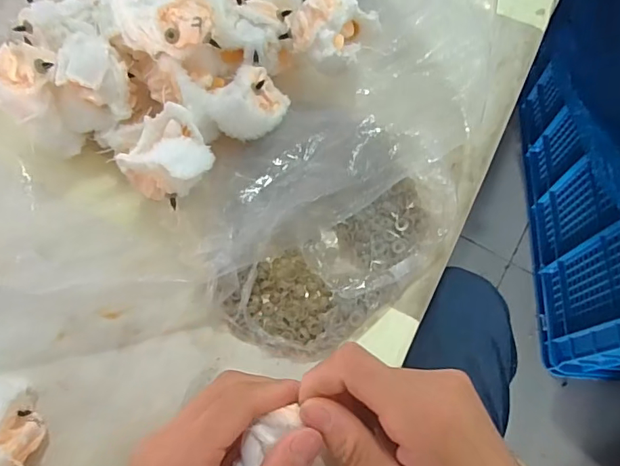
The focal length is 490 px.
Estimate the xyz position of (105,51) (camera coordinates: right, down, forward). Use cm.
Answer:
(-13.6, -12.0, 32.5)

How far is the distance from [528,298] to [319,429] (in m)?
0.927

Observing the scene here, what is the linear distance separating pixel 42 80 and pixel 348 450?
0.924 feet

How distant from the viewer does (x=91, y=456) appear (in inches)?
11.49

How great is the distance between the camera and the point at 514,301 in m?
1.039

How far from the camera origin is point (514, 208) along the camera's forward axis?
111.7 centimetres

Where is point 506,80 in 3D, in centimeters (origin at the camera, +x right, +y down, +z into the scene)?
(15.9, -12.3, 39.6)

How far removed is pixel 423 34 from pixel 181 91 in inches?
6.67

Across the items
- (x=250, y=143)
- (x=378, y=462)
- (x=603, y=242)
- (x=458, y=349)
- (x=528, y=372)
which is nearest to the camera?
(x=378, y=462)

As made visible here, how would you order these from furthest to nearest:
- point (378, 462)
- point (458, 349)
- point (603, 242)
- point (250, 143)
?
point (603, 242) → point (458, 349) → point (250, 143) → point (378, 462)

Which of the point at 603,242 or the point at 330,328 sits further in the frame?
the point at 603,242

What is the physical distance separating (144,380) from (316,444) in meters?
0.131

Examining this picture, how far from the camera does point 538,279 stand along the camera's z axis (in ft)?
3.401

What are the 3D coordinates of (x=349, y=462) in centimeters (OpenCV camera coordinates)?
(1.8, 10.6, 22.7)

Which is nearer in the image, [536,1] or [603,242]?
[536,1]

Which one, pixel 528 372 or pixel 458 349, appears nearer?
pixel 458 349

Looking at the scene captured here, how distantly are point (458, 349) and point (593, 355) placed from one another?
63.4 cm

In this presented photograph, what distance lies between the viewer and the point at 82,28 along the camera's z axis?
1.111 ft

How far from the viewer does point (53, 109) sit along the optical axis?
0.328 m

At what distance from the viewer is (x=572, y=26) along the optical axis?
925 mm

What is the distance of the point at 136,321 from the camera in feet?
1.063

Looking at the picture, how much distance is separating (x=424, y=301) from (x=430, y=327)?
82mm

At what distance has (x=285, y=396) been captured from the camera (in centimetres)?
24.8
